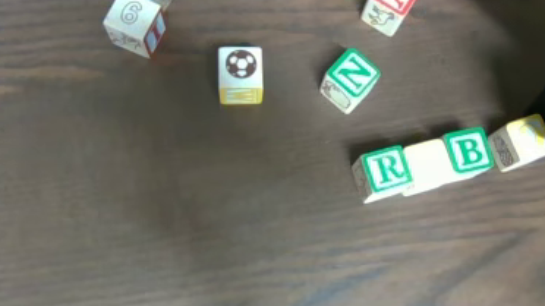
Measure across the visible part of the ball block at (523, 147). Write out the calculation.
Actual size ~ 3.2 cm
Edge pixels: (512, 121), (530, 163)
Apparent size = sqrt((530 - 512)**2 + (163 - 121)**2) = 46 px
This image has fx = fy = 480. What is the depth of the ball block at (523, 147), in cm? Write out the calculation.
Depth = focal length * actual size / apparent size = 480 * 3.2 / 46 = 33.4 cm
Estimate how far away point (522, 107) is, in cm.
37.4
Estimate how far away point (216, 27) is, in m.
0.36
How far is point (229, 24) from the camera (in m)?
0.36
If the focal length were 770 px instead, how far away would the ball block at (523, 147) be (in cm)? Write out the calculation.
Depth = focal length * actual size / apparent size = 770 * 3.2 / 46 = 53.6 cm
